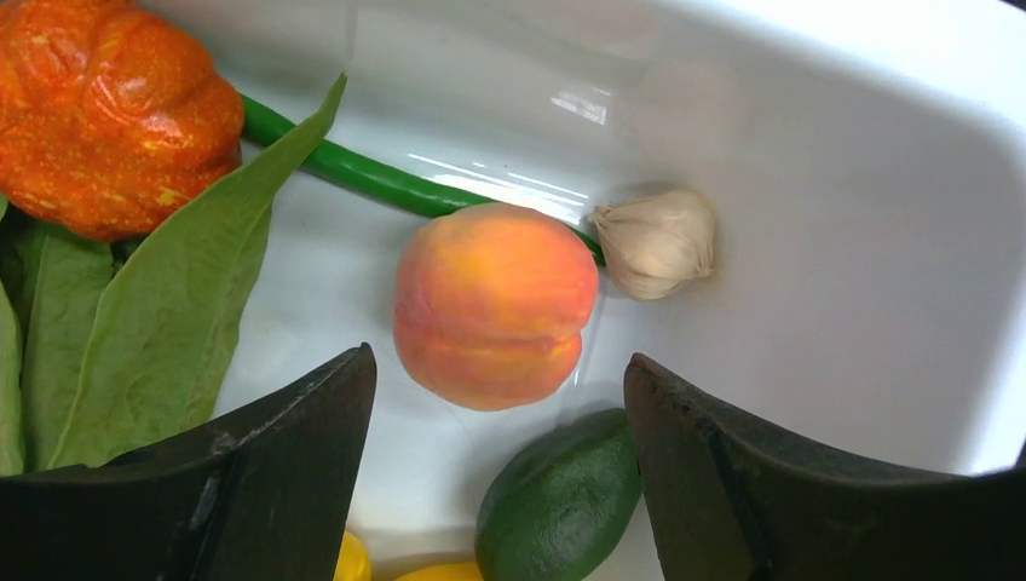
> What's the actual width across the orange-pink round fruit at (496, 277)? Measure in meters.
Around 0.067 m across.
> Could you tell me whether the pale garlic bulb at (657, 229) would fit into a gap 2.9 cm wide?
No
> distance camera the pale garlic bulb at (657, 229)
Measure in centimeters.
Roughly 21.0 cm.
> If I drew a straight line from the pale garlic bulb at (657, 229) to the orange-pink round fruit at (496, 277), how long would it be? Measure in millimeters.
About 80 mm apart.
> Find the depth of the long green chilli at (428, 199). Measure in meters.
Looks like 0.219 m.
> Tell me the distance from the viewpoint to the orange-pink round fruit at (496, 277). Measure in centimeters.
Depth: 16.8 cm.
